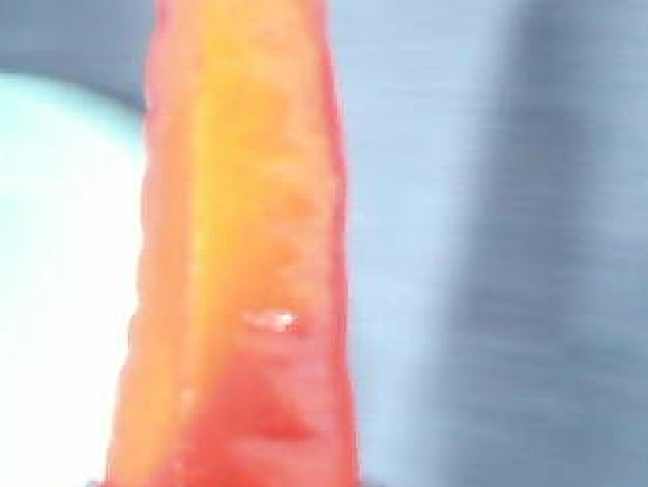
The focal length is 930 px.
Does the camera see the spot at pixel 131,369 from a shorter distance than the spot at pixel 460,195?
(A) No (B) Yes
(B)
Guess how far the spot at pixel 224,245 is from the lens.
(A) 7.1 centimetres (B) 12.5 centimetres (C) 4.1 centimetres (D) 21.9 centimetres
(B)
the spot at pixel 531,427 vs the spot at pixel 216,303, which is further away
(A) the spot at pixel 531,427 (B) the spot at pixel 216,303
(A)
